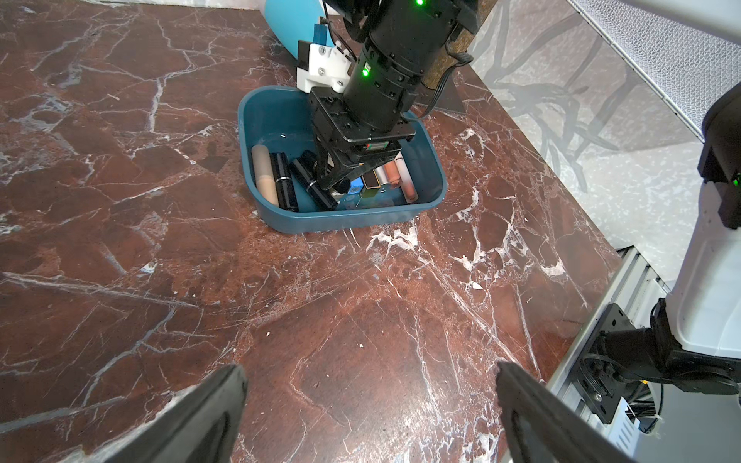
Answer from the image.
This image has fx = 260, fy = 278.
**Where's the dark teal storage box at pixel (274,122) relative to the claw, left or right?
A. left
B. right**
A

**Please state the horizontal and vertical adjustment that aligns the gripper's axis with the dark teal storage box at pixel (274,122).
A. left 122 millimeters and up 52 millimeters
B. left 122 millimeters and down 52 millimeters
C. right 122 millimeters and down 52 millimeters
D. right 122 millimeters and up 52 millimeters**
A

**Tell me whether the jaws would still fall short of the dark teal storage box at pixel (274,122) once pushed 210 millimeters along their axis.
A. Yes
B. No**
A

